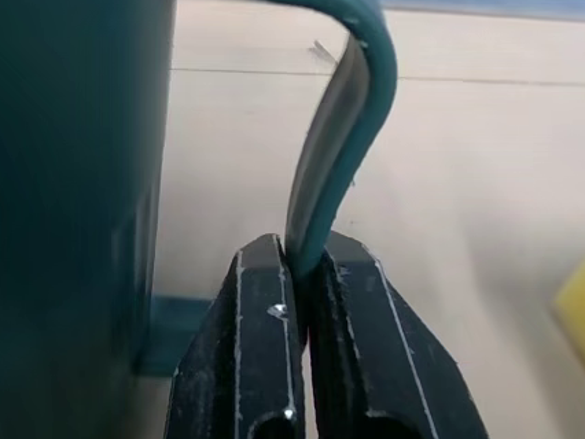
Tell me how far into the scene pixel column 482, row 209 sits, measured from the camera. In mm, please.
176 mm
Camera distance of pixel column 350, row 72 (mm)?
68 mm
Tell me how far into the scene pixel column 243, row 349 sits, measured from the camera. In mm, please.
65 mm
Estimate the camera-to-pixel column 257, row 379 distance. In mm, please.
62 mm
